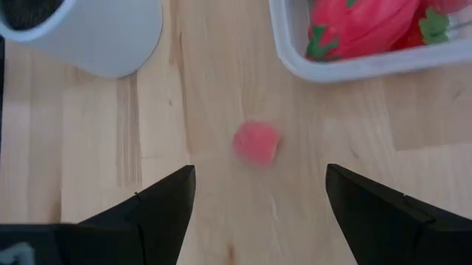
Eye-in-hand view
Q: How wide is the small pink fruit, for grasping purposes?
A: 2.9 cm
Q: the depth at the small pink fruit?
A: 14.9 cm
